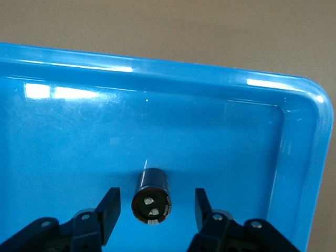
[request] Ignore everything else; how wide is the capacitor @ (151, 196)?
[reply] 0.027 m.
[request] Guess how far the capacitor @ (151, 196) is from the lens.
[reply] 0.150 m.
